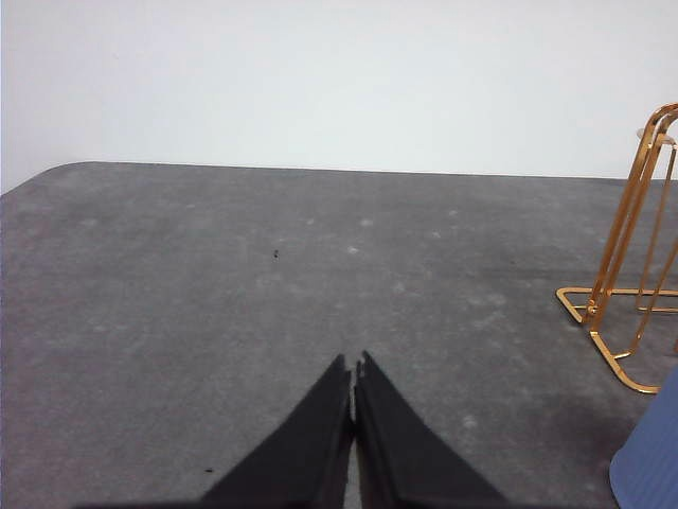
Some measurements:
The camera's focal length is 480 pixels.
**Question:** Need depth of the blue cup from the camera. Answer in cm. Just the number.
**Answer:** 23.6

